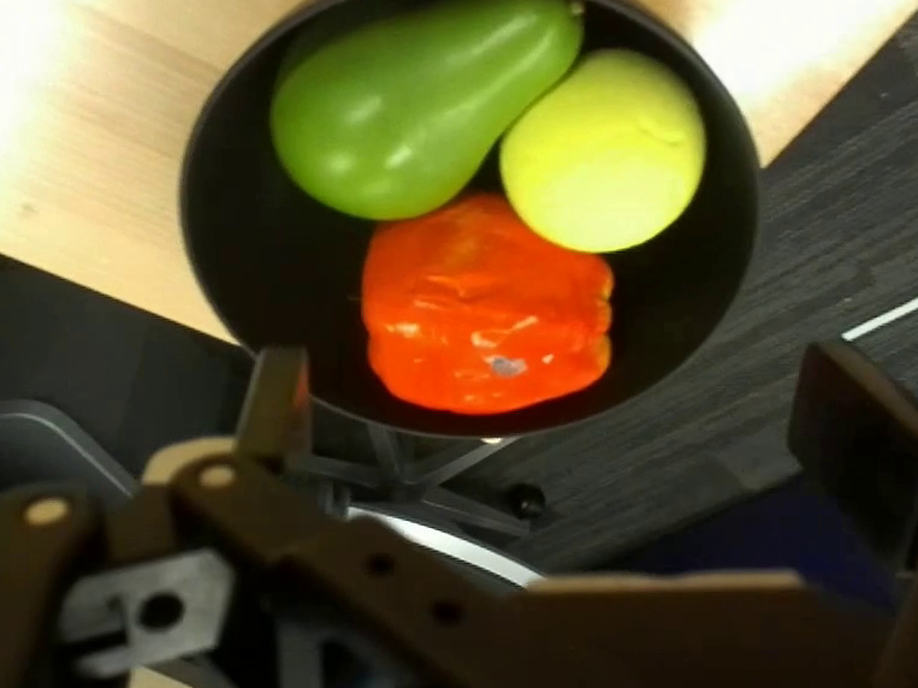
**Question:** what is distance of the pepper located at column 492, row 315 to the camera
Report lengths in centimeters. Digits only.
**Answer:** 26.8

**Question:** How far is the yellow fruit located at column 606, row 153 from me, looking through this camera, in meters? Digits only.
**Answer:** 0.245

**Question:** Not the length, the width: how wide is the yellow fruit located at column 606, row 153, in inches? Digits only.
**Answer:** 2.3

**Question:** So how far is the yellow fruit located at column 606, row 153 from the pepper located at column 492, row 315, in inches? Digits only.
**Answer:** 2.3

